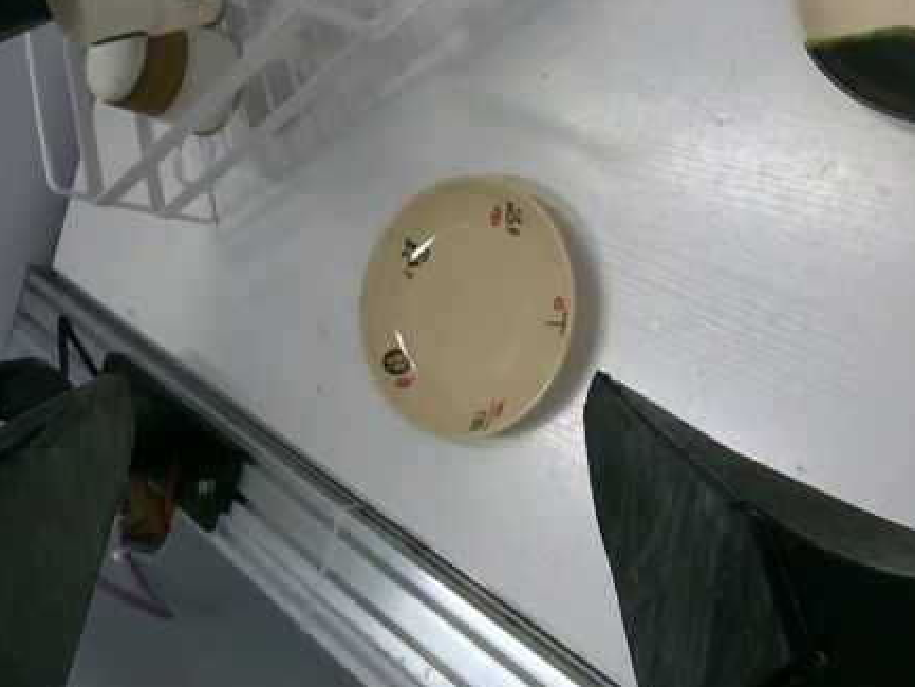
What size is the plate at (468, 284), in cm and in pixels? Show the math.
True size ≈ 15.0 cm
Opposite edges: (468, 178), (468, 438)
Size in the image = 438 − 178 = 260 px
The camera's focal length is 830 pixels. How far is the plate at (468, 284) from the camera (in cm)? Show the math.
Depth = focal length × true size / size in the image = 830 × 15.0 / 260 = 47.9 cm
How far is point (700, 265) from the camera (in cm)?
40.5
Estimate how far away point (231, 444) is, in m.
0.614
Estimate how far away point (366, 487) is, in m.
0.533
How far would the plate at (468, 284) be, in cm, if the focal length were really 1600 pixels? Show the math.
Depth = focal length × true size / size in the image = 1600 × 15.0 / 260 = 92.3 cm
